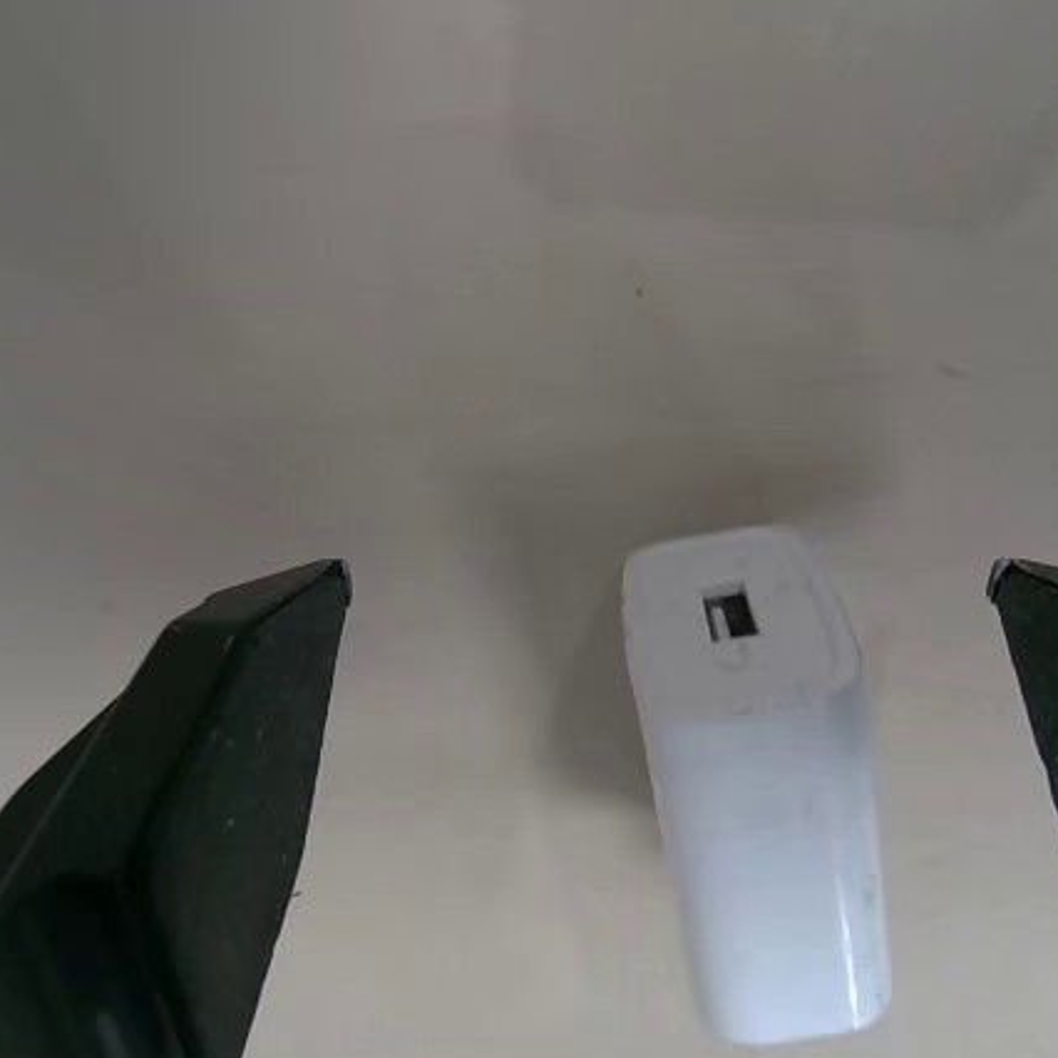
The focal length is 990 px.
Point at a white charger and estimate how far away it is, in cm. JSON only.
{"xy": [736, 627], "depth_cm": 10.7}
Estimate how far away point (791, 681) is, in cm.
10.0
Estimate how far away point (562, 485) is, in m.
0.129
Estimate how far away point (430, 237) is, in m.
0.116
